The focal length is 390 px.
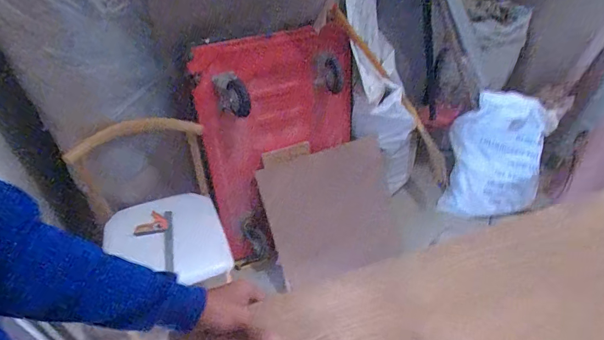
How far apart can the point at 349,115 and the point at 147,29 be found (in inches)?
32.02

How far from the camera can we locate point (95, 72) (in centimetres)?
110.4

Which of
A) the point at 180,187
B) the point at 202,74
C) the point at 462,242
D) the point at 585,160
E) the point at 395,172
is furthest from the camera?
the point at 585,160

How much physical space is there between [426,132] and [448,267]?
3.817ft

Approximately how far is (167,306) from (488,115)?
145.9 centimetres

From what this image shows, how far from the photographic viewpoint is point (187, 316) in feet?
1.675

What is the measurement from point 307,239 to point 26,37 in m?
1.368

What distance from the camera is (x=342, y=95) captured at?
4.953 ft

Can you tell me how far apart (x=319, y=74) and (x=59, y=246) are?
1.157m

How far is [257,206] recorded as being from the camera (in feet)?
5.069

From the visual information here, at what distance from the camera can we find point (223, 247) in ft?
4.440

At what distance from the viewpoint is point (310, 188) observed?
1.832 m

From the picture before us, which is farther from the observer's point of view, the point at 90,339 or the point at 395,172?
the point at 395,172

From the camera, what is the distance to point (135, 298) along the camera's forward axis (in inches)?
18.87

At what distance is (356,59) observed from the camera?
1360mm

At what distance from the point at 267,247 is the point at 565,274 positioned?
1089 mm

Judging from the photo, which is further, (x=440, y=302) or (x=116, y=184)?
(x=116, y=184)

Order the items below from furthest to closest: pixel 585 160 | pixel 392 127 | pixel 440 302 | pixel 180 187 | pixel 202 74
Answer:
1. pixel 585 160
2. pixel 392 127
3. pixel 180 187
4. pixel 202 74
5. pixel 440 302

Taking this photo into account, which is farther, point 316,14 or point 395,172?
point 395,172

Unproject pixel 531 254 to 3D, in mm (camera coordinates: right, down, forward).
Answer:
(390, 144, 667)

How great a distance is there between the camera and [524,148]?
5.180 ft

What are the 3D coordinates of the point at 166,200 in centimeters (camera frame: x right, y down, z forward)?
(-46.3, 10.5, 130.6)

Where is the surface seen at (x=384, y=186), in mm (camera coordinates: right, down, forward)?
(381, 76, 1793)
